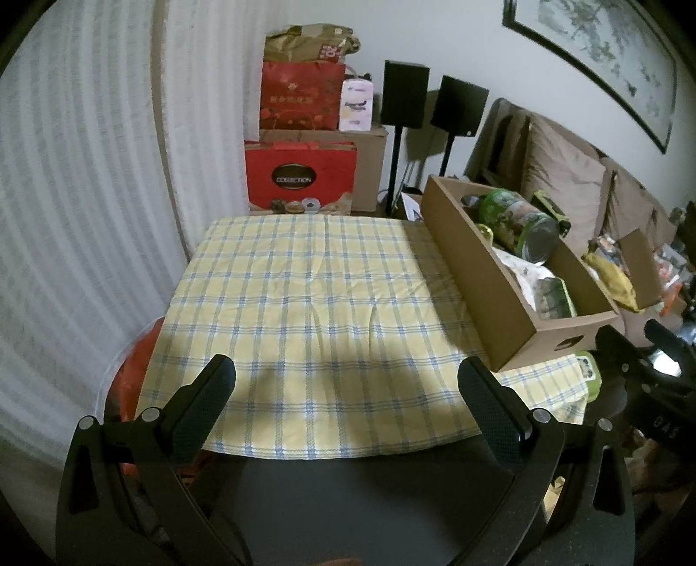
1. Hey, which is nearer the camera, pixel (393, 228) or pixel (406, 480)?
a. pixel (406, 480)
b. pixel (393, 228)
a. pixel (406, 480)
2. Is it pixel (308, 240) or pixel (336, 200) that's farther from the camera?
a. pixel (336, 200)
b. pixel (308, 240)
a. pixel (336, 200)
3. Which has the larger distance to the camera, pixel (349, 212) or pixel (422, 157)?
a. pixel (349, 212)
b. pixel (422, 157)
b. pixel (422, 157)
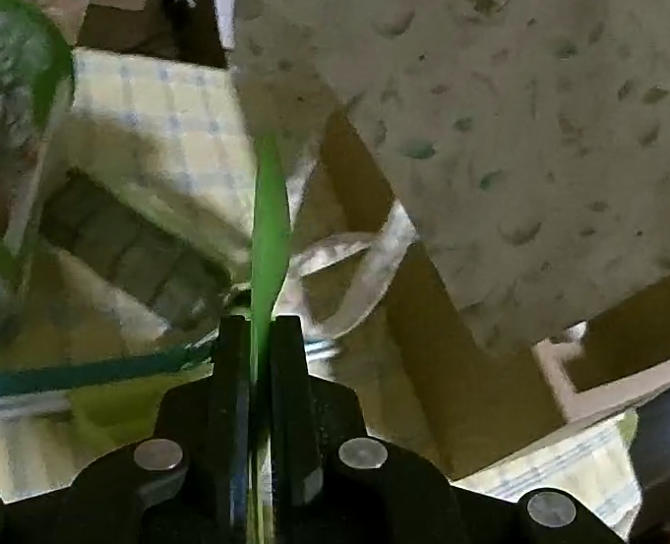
4. Hey, which is nearer the camera, pixel (235, 464) or pixel (325, 317)?
a. pixel (325, 317)
b. pixel (235, 464)
b. pixel (235, 464)
5. Is it pixel (21, 116) or pixel (169, 472) that's farther from the camera?
a. pixel (21, 116)
b. pixel (169, 472)
a. pixel (21, 116)
6. Which has the larger distance to the camera, pixel (309, 487) or pixel (303, 290)?
a. pixel (303, 290)
b. pixel (309, 487)
a. pixel (303, 290)
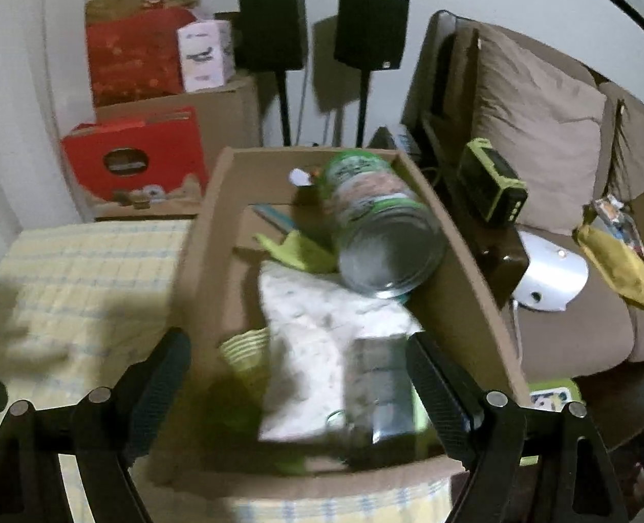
7. Hey, which is nearer the camera, pixel (427, 49) or pixel (77, 160)?
a. pixel (77, 160)
b. pixel (427, 49)
a. pixel (77, 160)
8. Is it pixel (545, 306) or pixel (348, 235) that's farther from the camera?
a. pixel (545, 306)
b. pixel (348, 235)
a. pixel (545, 306)
9. Which has the larger distance to the camera, pixel (146, 26) or pixel (113, 304)?
a. pixel (113, 304)
b. pixel (146, 26)
b. pixel (146, 26)
